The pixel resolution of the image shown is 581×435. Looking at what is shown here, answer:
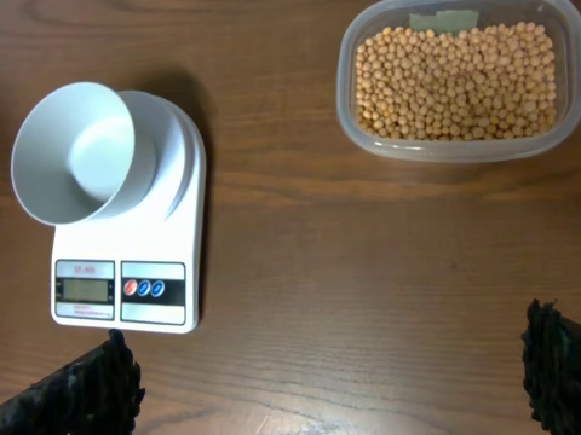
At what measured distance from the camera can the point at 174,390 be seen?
14.06 inches

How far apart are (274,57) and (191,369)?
0.982 feet

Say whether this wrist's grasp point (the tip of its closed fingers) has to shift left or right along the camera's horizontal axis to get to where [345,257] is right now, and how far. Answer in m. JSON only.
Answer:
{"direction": "right", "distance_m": 0.041}

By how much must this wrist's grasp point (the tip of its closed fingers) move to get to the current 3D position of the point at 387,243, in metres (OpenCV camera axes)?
(0.075, -0.013, 0.227)

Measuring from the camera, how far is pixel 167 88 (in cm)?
40.9

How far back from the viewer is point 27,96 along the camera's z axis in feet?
1.526

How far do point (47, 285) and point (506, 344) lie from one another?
16.96 inches

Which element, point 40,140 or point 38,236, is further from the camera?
point 38,236

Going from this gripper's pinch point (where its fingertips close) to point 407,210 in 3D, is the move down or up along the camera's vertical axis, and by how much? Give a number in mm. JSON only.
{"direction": "up", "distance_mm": 40}

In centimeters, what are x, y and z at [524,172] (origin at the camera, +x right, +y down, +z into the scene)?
(18.6, -3.6, 29.9)

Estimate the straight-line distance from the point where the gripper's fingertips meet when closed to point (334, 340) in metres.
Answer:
0.240

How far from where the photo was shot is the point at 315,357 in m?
0.326

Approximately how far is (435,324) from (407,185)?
0.114 meters

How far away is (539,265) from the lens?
0.940ft

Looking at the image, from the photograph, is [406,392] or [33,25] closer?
[406,392]

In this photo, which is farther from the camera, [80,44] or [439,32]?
[80,44]

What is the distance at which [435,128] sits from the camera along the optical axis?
10.71 inches

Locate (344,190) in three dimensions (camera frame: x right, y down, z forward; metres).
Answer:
(0.047, -0.024, 0.339)

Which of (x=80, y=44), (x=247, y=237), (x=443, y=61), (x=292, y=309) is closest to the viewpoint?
(x=443, y=61)

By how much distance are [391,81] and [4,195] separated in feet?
1.411

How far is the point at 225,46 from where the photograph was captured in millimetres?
397

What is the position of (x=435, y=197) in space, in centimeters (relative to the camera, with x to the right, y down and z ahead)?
(11.9, -1.6, 31.6)

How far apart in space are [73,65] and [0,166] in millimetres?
139

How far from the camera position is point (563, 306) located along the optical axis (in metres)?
0.278

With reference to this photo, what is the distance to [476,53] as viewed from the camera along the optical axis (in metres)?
0.277

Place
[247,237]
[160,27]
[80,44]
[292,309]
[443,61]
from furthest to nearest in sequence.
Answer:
[80,44] > [160,27] > [247,237] > [292,309] > [443,61]

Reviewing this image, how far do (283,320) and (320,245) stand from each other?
0.234ft
